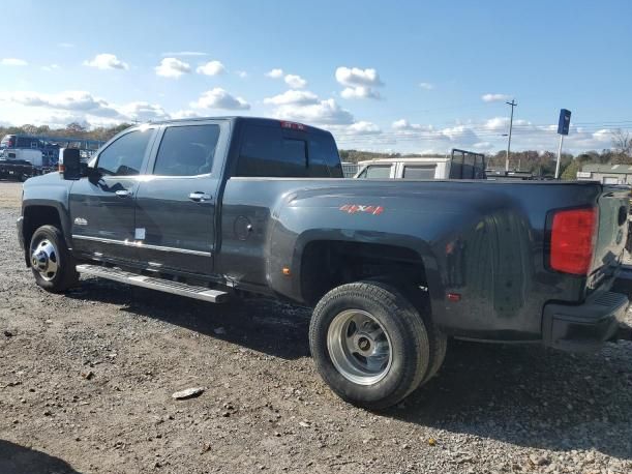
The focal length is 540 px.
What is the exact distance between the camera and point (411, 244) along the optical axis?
11.0 ft

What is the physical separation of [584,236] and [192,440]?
8.29 feet

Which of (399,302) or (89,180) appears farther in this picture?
(89,180)

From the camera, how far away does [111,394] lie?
12.4 feet

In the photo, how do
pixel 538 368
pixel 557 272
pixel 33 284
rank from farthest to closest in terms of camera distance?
pixel 33 284 > pixel 538 368 > pixel 557 272

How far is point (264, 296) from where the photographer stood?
14.8 ft

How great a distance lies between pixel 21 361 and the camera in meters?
4.32

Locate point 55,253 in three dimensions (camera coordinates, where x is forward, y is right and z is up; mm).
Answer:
(6301, -3047, -187)

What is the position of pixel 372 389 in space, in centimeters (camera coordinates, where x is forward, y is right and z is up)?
(355, 37, -100)

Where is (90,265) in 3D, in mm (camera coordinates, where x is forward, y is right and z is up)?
(5963, -2494, -315)

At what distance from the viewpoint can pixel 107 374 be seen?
4.14 metres

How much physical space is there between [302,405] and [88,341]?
2.28 meters

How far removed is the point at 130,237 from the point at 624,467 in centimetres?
446

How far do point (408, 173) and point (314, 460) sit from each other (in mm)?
7889

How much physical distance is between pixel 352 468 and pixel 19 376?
8.77 feet

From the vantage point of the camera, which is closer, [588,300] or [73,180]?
[588,300]

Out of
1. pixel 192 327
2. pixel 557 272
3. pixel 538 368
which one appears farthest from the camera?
pixel 192 327

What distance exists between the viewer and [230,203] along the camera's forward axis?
445 centimetres

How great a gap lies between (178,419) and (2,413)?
1134 mm

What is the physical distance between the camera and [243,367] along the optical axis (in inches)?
171

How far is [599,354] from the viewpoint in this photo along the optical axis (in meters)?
4.76

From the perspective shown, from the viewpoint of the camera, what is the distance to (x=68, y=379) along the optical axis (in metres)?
4.01
